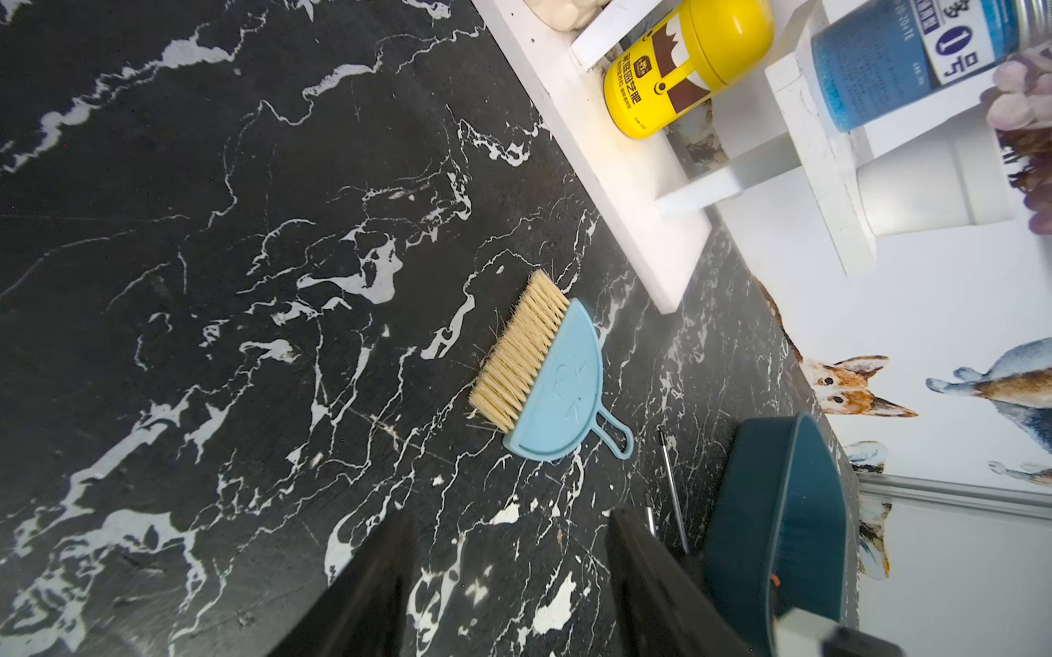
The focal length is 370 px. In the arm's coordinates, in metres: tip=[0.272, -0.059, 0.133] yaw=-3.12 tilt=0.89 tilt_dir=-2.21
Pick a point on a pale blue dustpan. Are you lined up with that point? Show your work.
Pale blue dustpan: at (564, 402)
Going straight down, the gripper lands at: (369, 463)
Offset right in the image ≈ 0.137 m
Offset up in the image ≈ 0.028 m
Image right, in the arm's axes = (cos(yaw), sin(yaw)) = (cos(-3.12), sin(-3.12)) = (-1.000, -0.022)
Image up, in the arm's axes = (-sin(yaw), cos(yaw)) = (0.022, -1.000)
Move = offset right · image right + offset up · image up = 0.137 · (-1.000, -0.022) + 0.028 · (0.022, -1.000) = (-0.136, -0.031) m
New position = tip + move = (0.272, -0.059) + (-0.136, -0.031) = (0.136, -0.090) m
Distance to move = √((-0.136)² + (-0.031)²) = 0.139 m
Lined up (within 0.02 m)? 0.139 ≥ 0.02, so no
